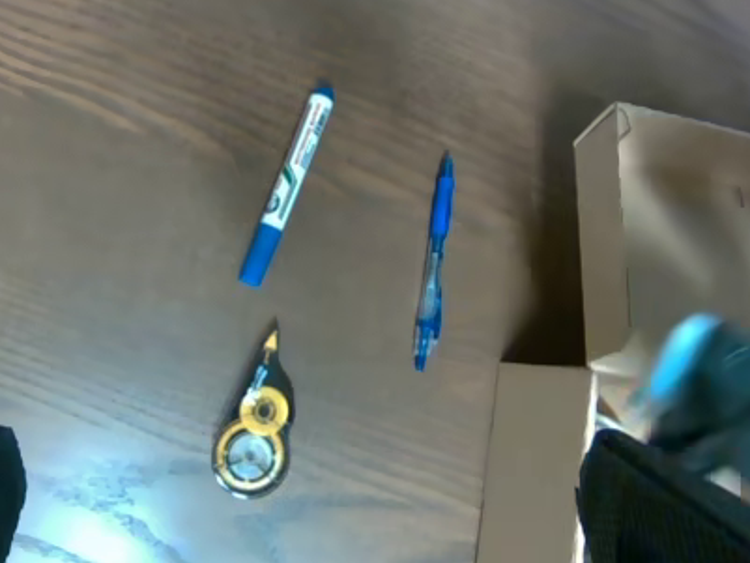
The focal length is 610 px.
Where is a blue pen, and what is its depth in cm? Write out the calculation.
Location: (432, 264)
Endpoints: (422, 369), (449, 154)
Size in pixels = √((449 − 422)² + (369 − 154)²) = 217 px
Actual size ≈ 14.6 cm
Depth = focal length × actual size ÷ size in pixels = 610 × 14.6 ÷ 217 = 41.0 cm
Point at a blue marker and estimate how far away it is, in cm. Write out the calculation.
Location: (288, 187)
Endpoints: (249, 284), (326, 87)
Size in pixels = √((326 − 249)² + (284 − 87)²) = 212 px
Actual size ≈ 13.8 cm
Depth = focal length × actual size ÷ size in pixels = 610 × 13.8 ÷ 212 = 39.7 cm
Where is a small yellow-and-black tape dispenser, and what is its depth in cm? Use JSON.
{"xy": [251, 438], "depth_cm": 36.2}
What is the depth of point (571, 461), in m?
0.323
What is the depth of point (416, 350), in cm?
39.4
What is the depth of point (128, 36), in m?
0.396
